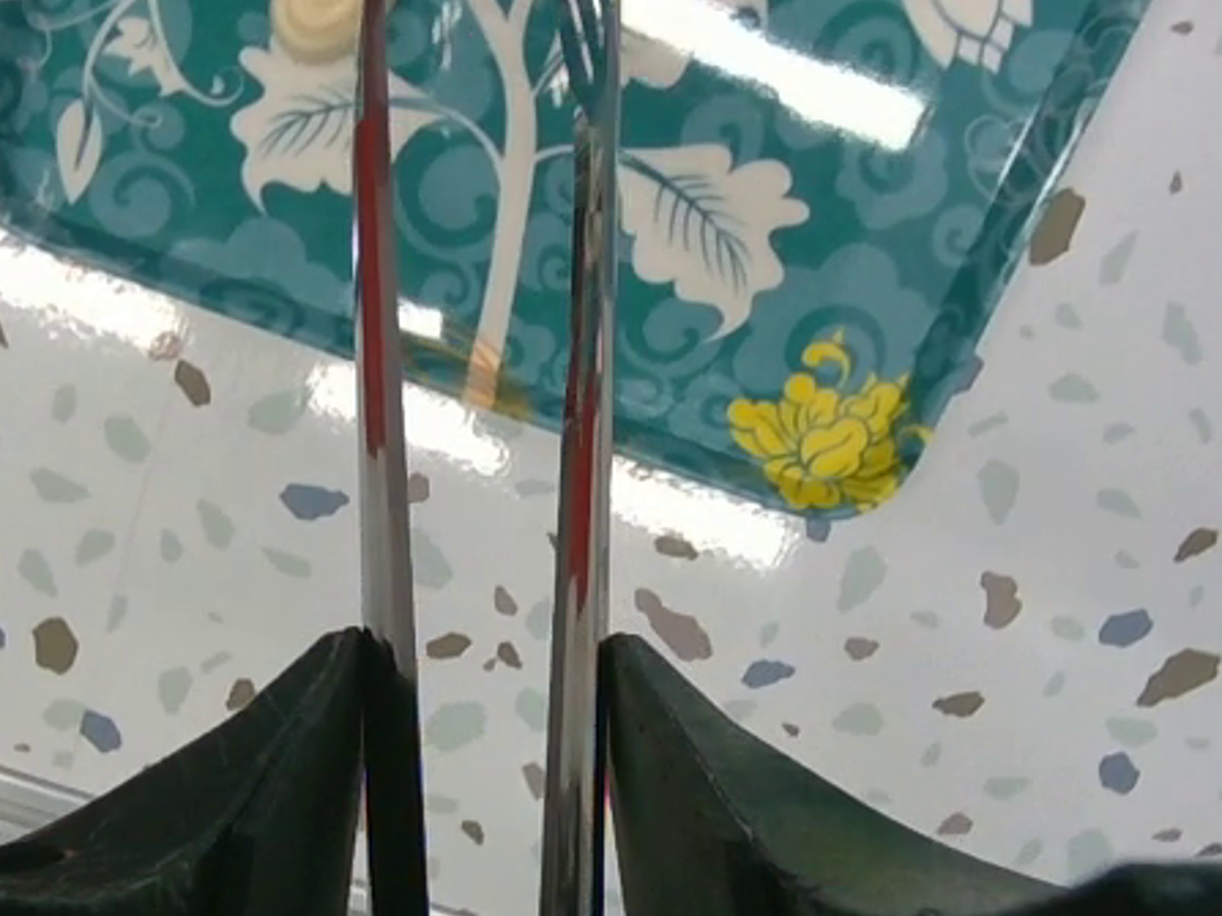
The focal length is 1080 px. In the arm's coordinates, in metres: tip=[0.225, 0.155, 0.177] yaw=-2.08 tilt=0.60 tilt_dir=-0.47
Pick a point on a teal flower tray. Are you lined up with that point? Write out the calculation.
Teal flower tray: pixel (876, 42)
Spot straight below the gripper: (507, 434)
Offset right in the picture ≈ 0.093 m
Offset up in the picture ≈ 0.104 m
Picture right, in the arm's axes = (cos(yaw), sin(yaw)) = (cos(-2.08), sin(-2.08)) = (-0.487, -0.873)
Picture up, in the arm's axes = (-sin(yaw), cos(yaw)) = (0.873, -0.487)
Move = offset right × picture right + offset up × picture up = 0.093 × (-0.487, -0.873) + 0.104 × (0.873, -0.487) = (0.046, -0.132) m
Target = tip + move = (0.225, 0.155) + (0.046, -0.132) = (0.271, 0.023) m
Distance to move = √(0.046² + (-0.132)²) = 0.140 m
Lined up (within 0.02 m)? 0.140 ≥ 0.02, so no
